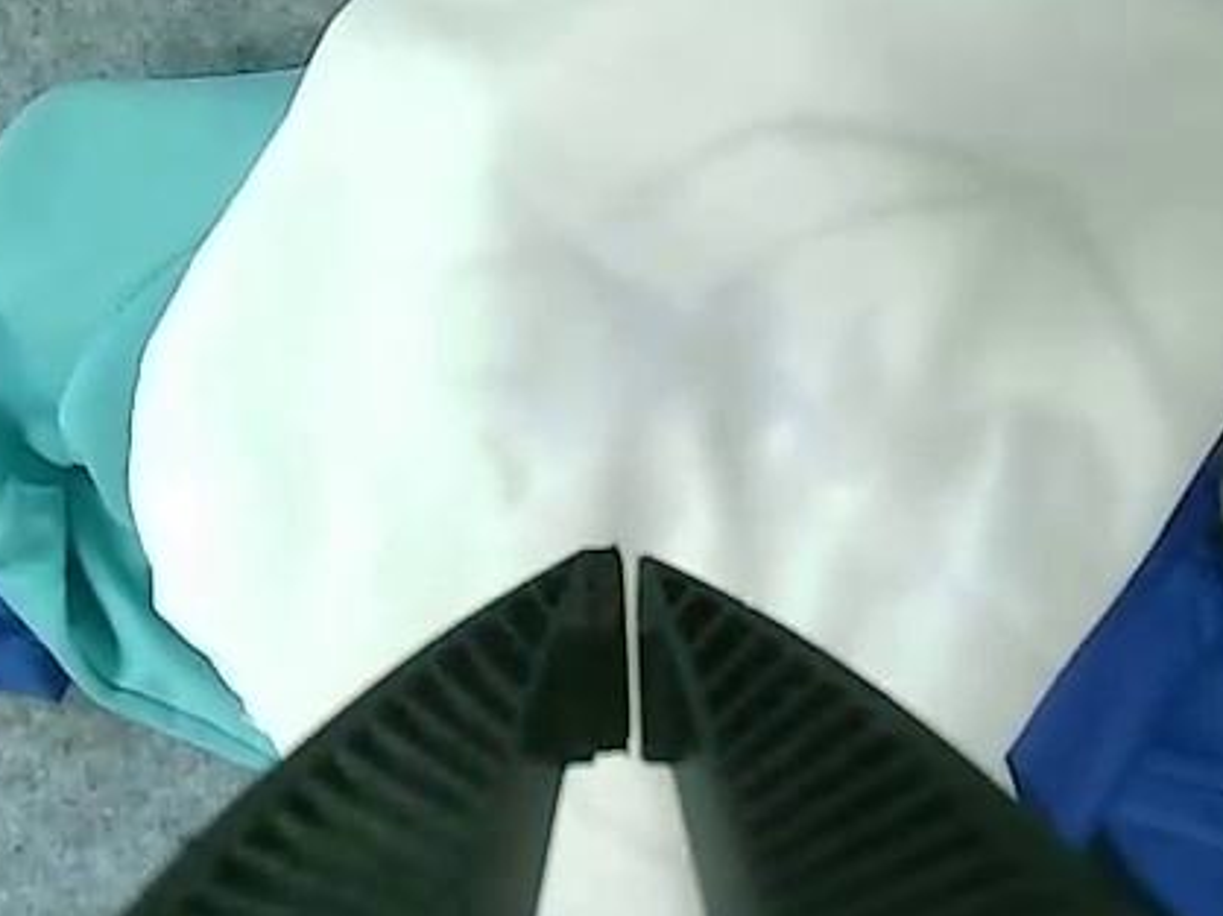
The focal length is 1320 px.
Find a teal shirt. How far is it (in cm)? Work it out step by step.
Position in the image: (19, 349)
Edges: (76, 682), (99, 83)
Apparent size = √((99 − 76)² + (682 − 83)²) = 599 px
Actual size ≈ 11.5 cm
Distance from the camera = focal length × actual size ÷ apparent size = 1320 × 11.5 ÷ 599 = 25.3 cm
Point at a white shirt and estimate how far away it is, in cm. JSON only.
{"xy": [765, 220], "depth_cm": 20.4}
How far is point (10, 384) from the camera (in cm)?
23.8
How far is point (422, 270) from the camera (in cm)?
20.0
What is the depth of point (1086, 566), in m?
0.219
